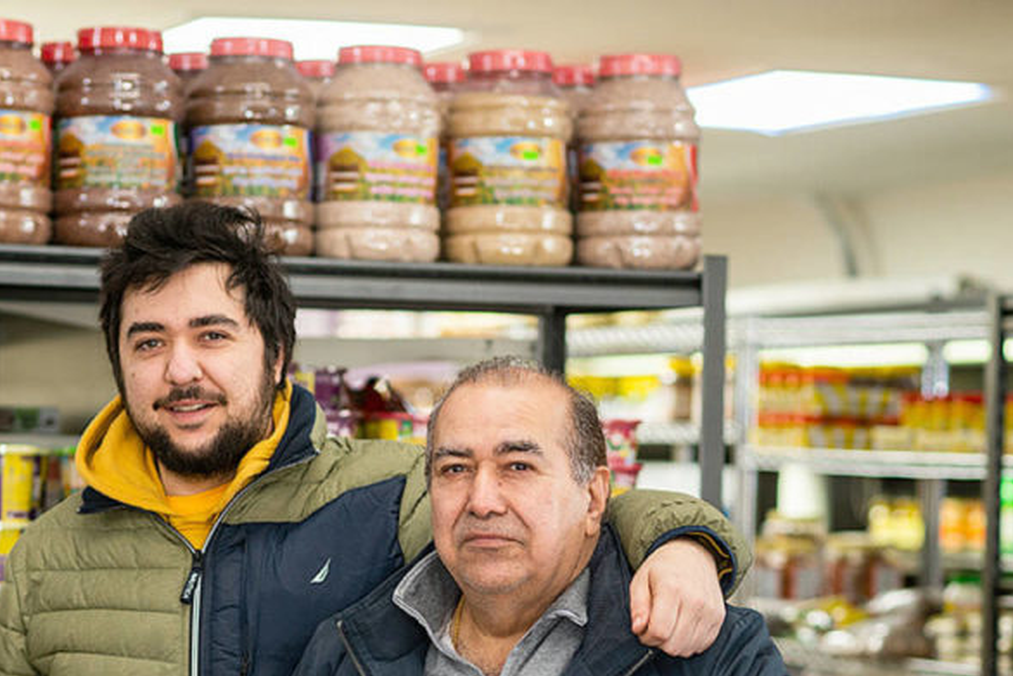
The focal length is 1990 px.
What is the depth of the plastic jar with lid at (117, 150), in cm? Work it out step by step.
Edges: (117, 26), (112, 247)
True size: about 40.3 cm
Size in pixels = sqrt((117 - 112)^2 + (247 - 26)^2) = 221 px
Distance from the camera = focal length * true size / size in pixels = 1990 * 40.3 / 221 = 362.9 cm
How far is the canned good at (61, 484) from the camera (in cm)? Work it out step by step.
Edges: (71, 449), (42, 513)
True size: about 13.5 cm
Size in pixels = sqrt((71 - 42)^2 + (513 - 449)^2) = 70 px
Distance from the camera = focal length * true size / size in pixels = 1990 * 13.5 / 70 = 383.8 cm
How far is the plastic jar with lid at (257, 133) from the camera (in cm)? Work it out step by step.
Edges: (278, 39), (278, 254)
True size: about 39.7 cm
Size in pixels = 254 - 39 = 215 px
Distance from the camera = focal length * true size / size in pixels = 1990 * 39.7 / 215 = 367.5 cm
